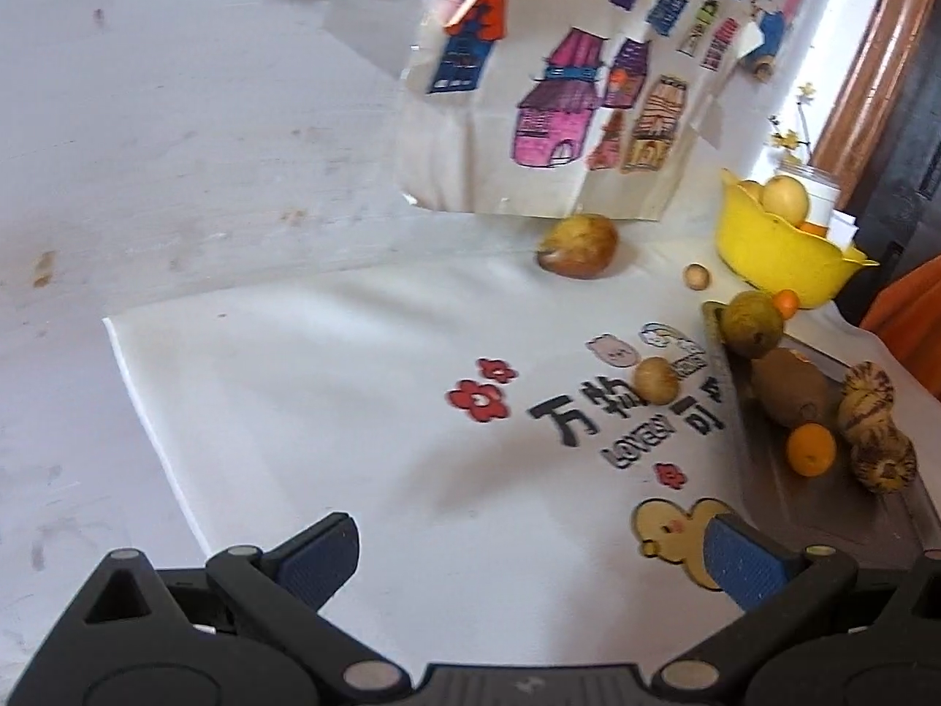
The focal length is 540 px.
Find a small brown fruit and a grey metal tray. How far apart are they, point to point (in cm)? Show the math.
Small brown fruit: pixel (581, 244), depth ≈ 40.3 cm
Grey metal tray: pixel (800, 511), depth ≈ 28.8 cm
Gap in the image plane ≈ 22.0 cm
Depth gap = 40.3 - 28.8 = 11.5 cm
Straight-line distance = √(gap in the image plane² + depth gap²) = √(22.0² + 11.5²) = 24.8 cm
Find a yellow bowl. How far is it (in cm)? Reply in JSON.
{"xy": [771, 254], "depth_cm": 53.9}
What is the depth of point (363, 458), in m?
0.214
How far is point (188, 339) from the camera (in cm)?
22.3
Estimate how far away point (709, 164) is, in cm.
58.8
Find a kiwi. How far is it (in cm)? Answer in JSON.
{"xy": [791, 389], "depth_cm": 33.4}
